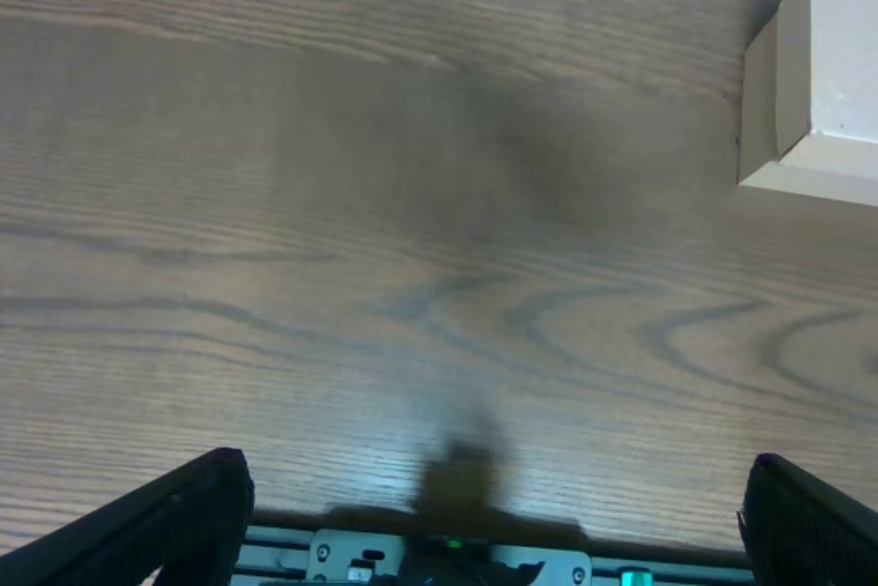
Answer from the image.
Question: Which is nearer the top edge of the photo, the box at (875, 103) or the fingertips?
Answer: The box at (875, 103).

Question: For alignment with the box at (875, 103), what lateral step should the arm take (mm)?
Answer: Right: 266mm.

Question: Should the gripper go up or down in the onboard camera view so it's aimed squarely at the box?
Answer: Up.

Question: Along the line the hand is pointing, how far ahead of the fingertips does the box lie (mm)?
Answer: 314mm.

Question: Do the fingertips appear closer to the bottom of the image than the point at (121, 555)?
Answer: No.

